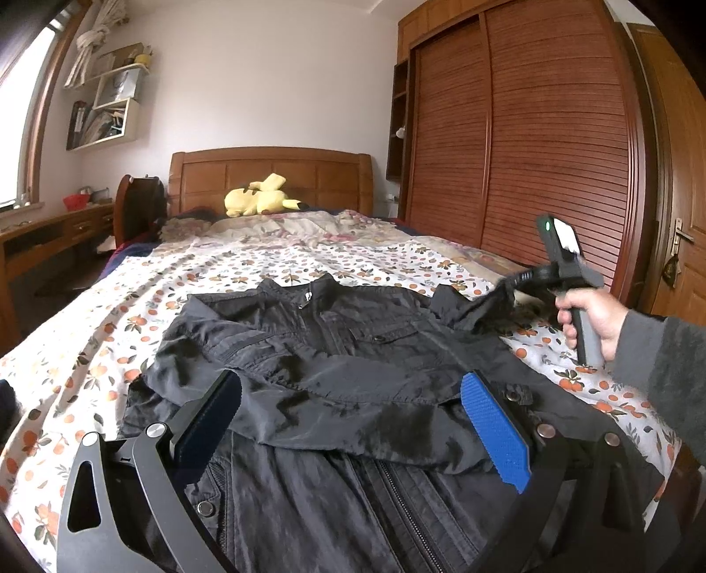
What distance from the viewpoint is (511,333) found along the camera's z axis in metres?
0.469

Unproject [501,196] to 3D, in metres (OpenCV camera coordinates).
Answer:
(0.638, -0.428, 0.982)

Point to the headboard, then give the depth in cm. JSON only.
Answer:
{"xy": [268, 161], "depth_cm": 165.6}

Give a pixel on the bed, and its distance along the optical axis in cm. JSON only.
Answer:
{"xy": [132, 318], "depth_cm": 39.8}

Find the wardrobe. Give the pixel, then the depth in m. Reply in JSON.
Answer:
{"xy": [530, 132], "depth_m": 0.754}

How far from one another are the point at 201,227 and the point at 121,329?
3.779ft

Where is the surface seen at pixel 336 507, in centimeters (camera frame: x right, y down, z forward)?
(-1.2, 15.9, 15.8)

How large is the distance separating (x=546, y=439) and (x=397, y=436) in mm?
171

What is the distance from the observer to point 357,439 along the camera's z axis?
202mm

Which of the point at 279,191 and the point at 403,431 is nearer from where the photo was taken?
the point at 403,431

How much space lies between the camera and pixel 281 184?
5.236ft

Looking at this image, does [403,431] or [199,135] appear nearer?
[403,431]

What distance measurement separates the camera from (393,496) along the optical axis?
17.3cm

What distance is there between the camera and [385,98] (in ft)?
5.897

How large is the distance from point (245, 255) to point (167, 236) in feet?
2.166

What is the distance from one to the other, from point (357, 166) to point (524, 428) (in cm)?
209.7

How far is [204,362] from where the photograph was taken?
1.051 feet

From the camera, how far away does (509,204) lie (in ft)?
3.103

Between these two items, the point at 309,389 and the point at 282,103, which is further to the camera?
the point at 282,103

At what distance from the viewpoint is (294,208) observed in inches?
60.92
